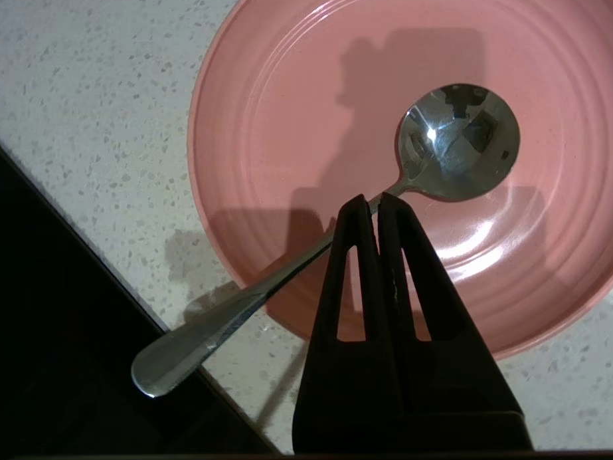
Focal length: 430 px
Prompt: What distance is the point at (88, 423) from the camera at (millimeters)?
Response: 207 mm

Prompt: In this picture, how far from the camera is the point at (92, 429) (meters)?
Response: 0.206 m

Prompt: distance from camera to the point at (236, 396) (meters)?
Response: 0.204 m

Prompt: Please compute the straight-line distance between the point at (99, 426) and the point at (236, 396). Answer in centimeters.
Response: 6.5 cm

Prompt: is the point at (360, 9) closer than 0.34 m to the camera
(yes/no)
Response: yes

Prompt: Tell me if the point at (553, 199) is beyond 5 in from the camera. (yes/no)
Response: yes

